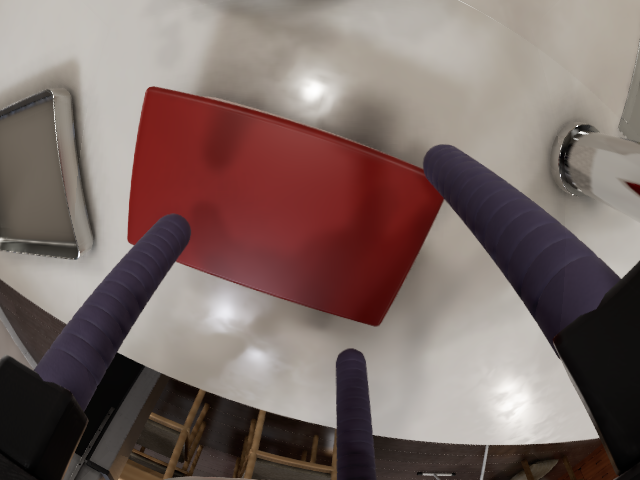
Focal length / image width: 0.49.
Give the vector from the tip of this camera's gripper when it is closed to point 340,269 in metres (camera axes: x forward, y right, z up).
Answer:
(0.025, 0.011, -0.007)

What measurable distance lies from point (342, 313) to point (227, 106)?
0.418 feet

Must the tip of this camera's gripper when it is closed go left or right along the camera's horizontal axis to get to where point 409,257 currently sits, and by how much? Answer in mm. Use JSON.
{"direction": "right", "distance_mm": 47}

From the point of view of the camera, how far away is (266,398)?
0.302 metres

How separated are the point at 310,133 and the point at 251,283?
0.088 metres

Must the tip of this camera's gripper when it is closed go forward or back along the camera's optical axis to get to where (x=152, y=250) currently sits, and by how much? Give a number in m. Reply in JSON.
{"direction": "back", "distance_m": 0.040}

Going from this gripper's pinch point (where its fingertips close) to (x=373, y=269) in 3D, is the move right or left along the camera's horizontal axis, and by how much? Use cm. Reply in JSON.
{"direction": "right", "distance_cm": 2.8}

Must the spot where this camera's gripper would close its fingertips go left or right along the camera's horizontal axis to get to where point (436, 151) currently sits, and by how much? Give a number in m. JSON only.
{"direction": "right", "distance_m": 0.041}

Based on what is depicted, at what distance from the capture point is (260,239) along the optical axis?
16.1cm

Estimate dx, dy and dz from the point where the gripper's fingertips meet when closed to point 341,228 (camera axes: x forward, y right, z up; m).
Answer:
(0.015, 0.011, 0.014)

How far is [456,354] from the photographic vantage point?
263mm

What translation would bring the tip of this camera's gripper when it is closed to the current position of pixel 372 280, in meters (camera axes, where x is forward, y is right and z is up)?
(0.026, 0.028, -0.014)

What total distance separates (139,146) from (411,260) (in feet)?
0.521

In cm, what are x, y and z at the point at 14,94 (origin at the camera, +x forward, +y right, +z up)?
(18.0, -30.5, 14.5)

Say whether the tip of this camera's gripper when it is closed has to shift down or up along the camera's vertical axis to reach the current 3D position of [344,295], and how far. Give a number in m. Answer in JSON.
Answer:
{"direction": "down", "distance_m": 0.023}

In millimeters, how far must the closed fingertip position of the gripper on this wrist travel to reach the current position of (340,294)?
40

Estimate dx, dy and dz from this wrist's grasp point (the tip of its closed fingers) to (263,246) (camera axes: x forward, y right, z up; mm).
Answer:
(22, -30, 5)

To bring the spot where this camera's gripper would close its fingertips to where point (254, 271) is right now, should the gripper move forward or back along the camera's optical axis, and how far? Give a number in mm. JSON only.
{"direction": "forward", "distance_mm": 28}

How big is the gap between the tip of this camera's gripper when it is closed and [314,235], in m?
0.021

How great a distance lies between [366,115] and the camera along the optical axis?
7.38 inches
